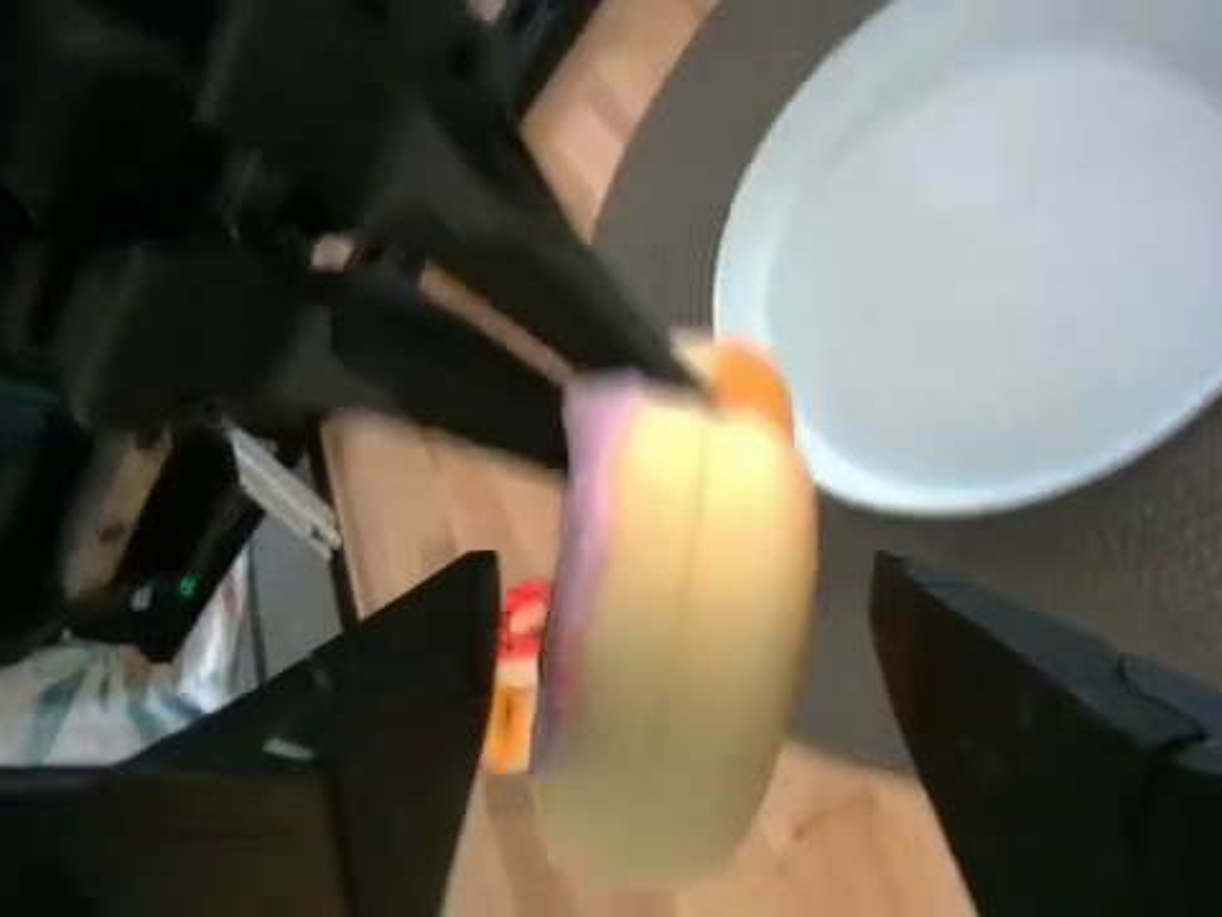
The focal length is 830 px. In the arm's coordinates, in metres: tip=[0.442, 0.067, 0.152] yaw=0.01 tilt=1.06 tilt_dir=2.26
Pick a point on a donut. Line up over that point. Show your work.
Donut: pixel (668, 612)
Going straight down, the gripper lands at: (703, 595)
Gap right in the image ≈ 0.011 m, after correcting for the viewing angle (in raw pixels, the point is left of the landing spot)
Gap up in the image ≈ -0.006 m
Image right, in the arm's axes = (cos(yaw), sin(yaw)) = (cos(0.01), sin(0.01)) = (1.000, 0.010)
Image up, in the arm's axes = (-sin(yaw), cos(yaw)) = (-0.010, 1.000)
Move = gap right × image right + gap up × image up = 0.011 × (1.000, 0.010) + (-0.006) × (-0.010, 1.000) = (0.011, -0.006) m
Target = tip + move = (0.442, 0.067) + (0.011, -0.006) = (0.453, 0.061) m
Distance to move = √(0.011² + (-0.006)²) = 0.013 m
Lined up already (within 0.02 m)? 0.013 < 0.02, so yes
